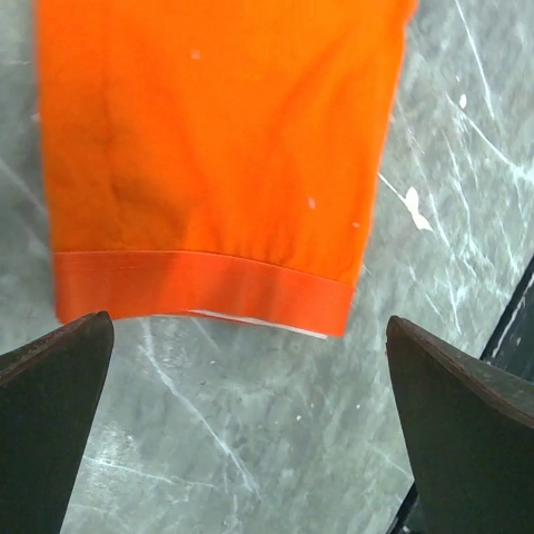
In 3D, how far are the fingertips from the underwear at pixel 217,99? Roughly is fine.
13 cm
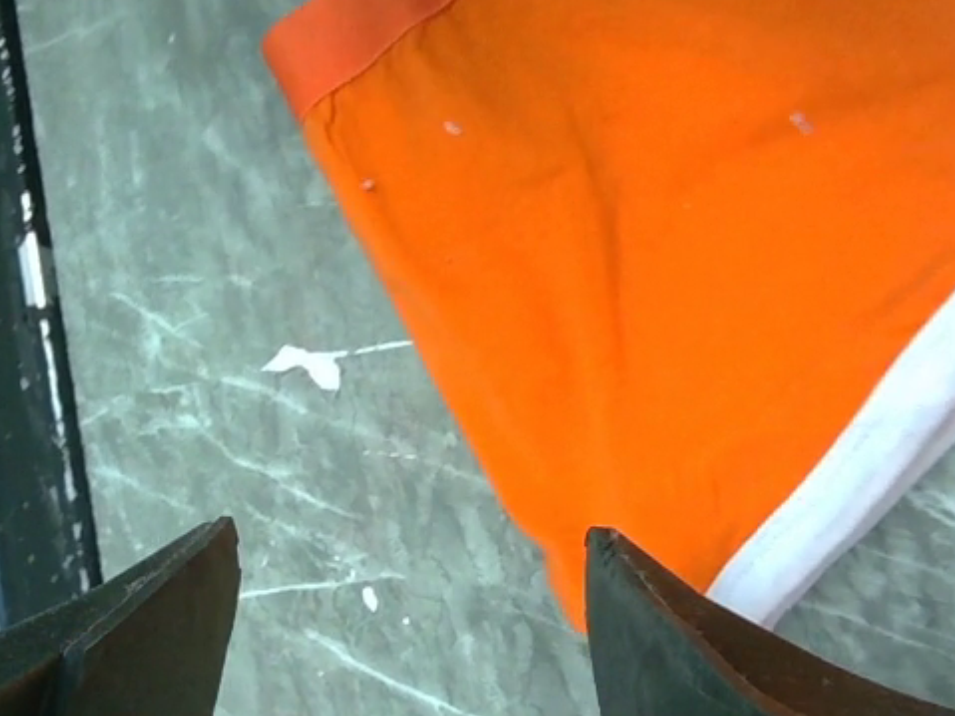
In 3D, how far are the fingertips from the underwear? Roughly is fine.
13 cm
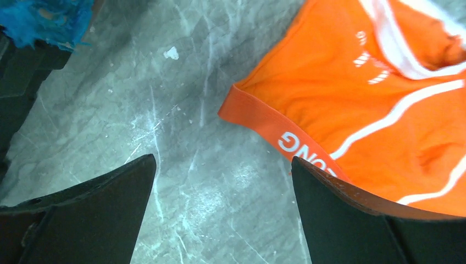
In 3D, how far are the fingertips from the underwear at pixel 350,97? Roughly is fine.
15 cm
